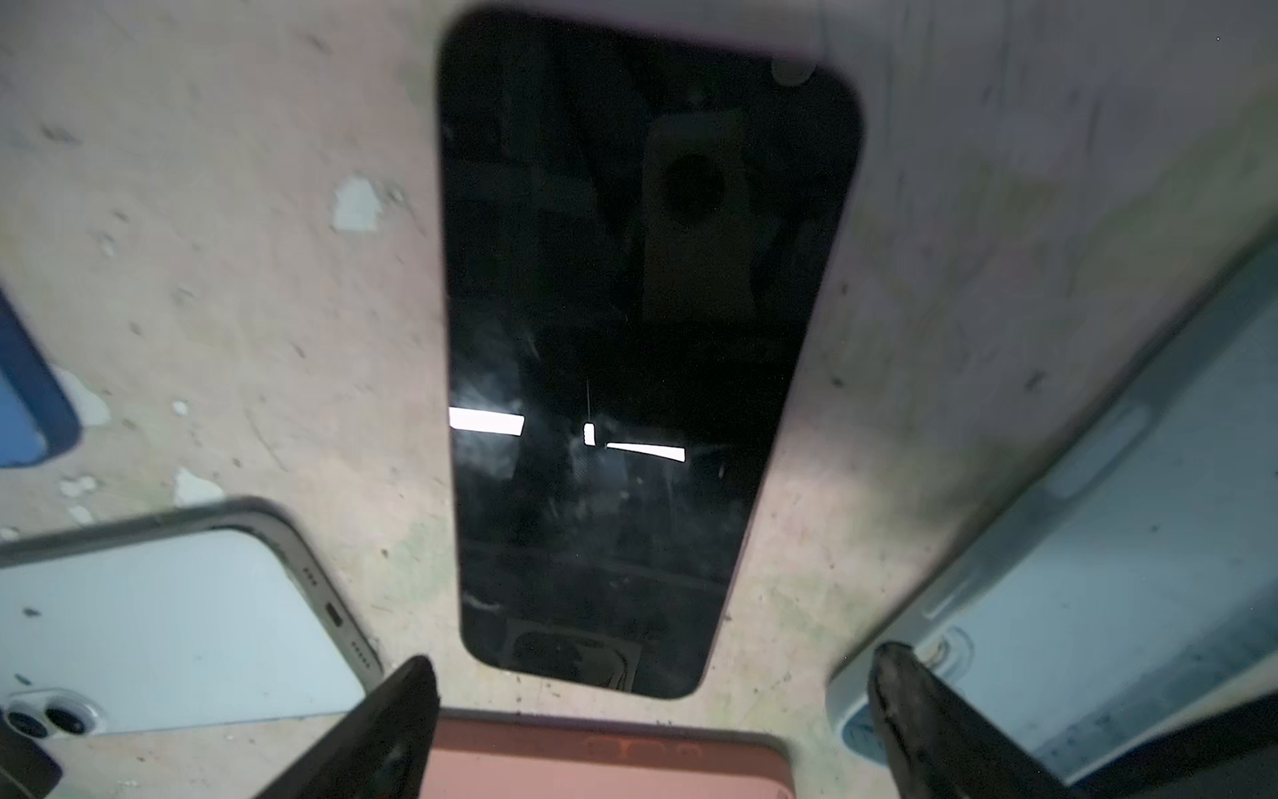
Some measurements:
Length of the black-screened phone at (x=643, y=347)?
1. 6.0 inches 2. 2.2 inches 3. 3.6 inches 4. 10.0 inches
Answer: 1.
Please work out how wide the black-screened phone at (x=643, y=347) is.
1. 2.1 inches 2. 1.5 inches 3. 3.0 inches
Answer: 3.
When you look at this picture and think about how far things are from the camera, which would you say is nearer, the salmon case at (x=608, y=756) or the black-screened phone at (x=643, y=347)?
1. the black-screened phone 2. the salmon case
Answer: 1.
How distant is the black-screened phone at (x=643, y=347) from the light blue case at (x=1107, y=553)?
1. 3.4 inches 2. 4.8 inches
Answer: 2.
